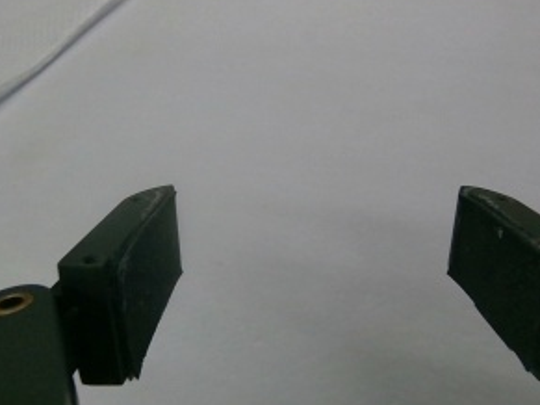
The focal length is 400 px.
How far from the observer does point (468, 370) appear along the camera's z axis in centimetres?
11.9

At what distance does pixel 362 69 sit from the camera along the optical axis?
240 millimetres

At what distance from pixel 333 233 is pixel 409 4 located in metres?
0.214

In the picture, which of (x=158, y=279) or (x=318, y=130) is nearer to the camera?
(x=158, y=279)

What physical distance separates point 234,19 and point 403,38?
0.137 metres

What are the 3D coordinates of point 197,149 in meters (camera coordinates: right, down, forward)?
(-0.038, -0.028, 0.217)

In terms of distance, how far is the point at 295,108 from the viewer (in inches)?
8.89

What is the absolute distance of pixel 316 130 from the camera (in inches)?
8.25

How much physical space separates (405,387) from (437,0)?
274 millimetres

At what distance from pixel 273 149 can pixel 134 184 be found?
2.84 inches

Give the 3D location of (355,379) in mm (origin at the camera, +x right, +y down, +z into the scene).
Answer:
(27, 55, 124)

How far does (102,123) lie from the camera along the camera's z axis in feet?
0.821

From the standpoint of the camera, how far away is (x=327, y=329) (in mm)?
137

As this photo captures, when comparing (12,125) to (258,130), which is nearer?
(258,130)

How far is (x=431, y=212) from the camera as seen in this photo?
160 millimetres

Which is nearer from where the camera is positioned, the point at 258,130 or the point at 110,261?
the point at 110,261

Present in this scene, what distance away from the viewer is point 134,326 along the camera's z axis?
0.245ft

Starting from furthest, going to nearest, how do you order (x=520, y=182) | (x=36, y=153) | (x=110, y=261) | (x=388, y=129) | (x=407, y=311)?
(x=36, y=153) > (x=388, y=129) > (x=520, y=182) > (x=407, y=311) > (x=110, y=261)

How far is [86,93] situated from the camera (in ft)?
0.920

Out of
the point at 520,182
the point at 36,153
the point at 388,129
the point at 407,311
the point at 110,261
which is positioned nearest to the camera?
the point at 110,261

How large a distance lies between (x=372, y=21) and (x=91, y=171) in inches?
8.25

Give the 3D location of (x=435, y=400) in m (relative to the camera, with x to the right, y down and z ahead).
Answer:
(0.048, 0.058, 0.115)

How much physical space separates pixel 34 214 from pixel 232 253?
10.9 cm
